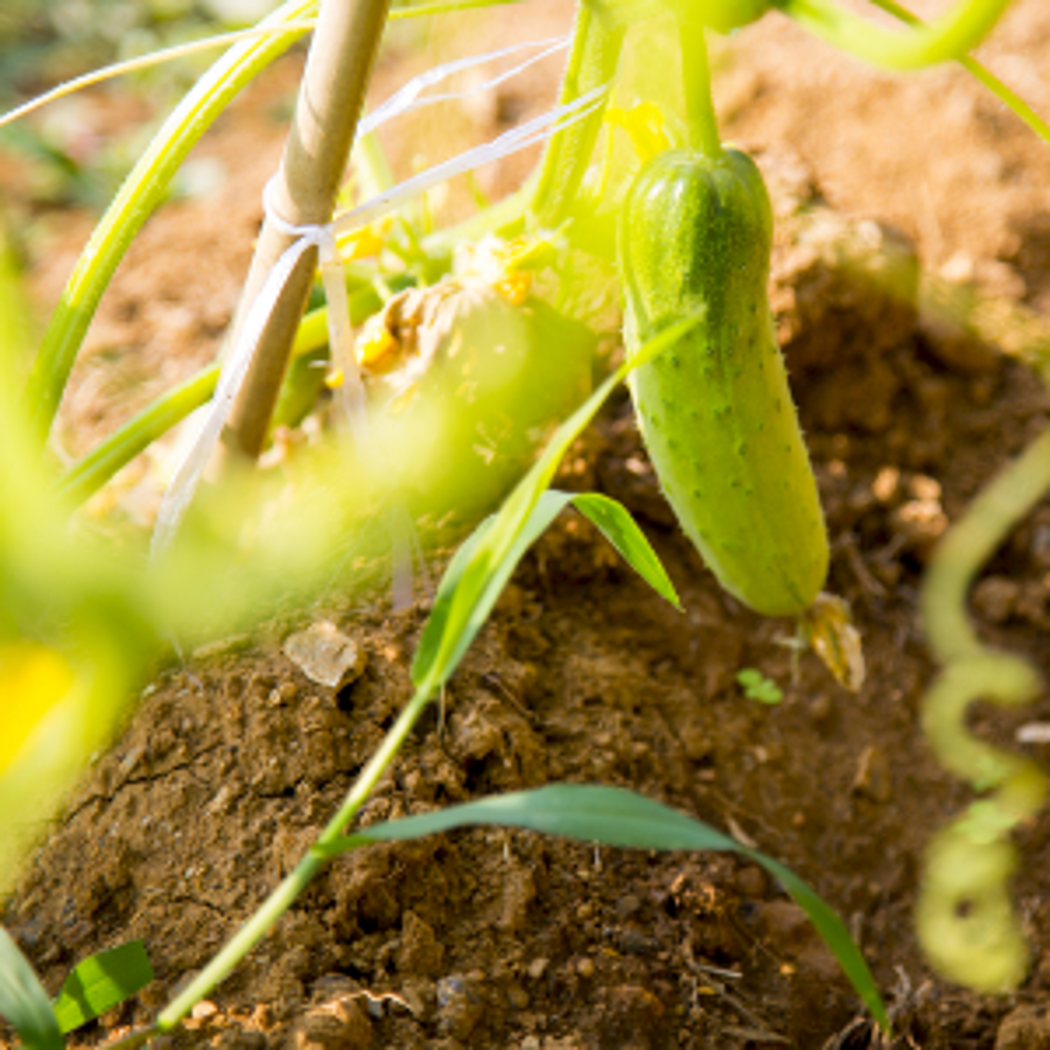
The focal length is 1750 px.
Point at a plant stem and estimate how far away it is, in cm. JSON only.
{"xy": [302, 869], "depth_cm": 39.0}
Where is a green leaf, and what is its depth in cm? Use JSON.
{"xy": [631, 827], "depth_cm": 39.6}
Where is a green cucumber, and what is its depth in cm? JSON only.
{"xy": [719, 379], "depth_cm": 51.3}
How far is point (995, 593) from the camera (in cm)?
65.9
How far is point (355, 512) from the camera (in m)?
0.567
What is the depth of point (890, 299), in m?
0.672
